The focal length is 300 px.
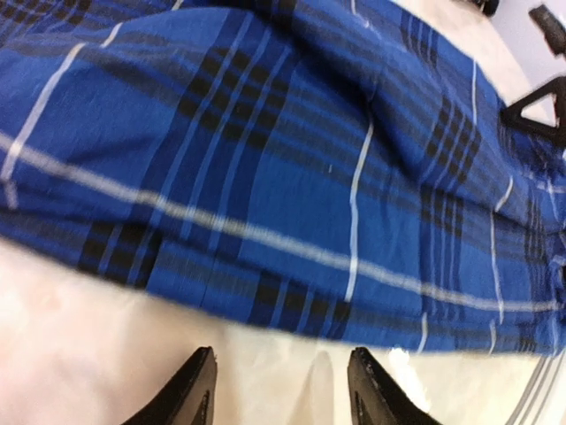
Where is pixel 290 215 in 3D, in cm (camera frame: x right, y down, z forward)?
(0.4, 0.3, 11.1)

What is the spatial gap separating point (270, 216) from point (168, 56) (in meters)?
0.070

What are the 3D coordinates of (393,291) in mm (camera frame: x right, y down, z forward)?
(49, 36, 120)

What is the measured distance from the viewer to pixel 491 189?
15.2 centimetres

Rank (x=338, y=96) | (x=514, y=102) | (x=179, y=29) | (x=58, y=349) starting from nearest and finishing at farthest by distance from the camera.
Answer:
(x=58, y=349) → (x=179, y=29) → (x=338, y=96) → (x=514, y=102)

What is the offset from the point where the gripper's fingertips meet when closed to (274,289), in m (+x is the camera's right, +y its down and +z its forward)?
(-0.002, -0.025, 0.008)

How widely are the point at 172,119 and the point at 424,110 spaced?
0.110 metres

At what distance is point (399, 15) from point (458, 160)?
0.140 metres

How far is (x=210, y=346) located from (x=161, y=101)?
89mm

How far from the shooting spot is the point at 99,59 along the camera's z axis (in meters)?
0.079

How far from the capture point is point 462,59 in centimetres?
21.0

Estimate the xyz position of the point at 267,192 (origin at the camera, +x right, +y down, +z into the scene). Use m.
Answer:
(-0.005, -0.006, 0.111)

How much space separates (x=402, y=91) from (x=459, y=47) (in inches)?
10.04

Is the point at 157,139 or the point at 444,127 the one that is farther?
the point at 444,127

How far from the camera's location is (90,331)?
83 mm

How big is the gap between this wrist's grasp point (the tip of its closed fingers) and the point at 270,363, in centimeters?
1.4

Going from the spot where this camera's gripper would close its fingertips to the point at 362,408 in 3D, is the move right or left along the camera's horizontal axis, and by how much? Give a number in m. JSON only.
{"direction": "right", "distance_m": 0.025}

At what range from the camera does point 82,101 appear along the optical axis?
0.257 ft

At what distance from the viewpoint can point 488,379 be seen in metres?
0.149

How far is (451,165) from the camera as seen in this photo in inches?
5.41

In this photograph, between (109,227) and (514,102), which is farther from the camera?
(514,102)

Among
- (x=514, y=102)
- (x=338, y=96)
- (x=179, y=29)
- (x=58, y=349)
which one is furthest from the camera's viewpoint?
(x=514, y=102)

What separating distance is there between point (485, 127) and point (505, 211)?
81 millimetres

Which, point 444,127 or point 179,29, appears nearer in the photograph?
point 179,29

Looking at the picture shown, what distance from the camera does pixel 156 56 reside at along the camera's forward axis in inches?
3.62

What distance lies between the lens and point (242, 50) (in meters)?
0.111

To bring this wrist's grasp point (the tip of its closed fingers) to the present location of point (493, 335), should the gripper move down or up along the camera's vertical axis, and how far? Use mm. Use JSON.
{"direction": "down", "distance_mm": 24}
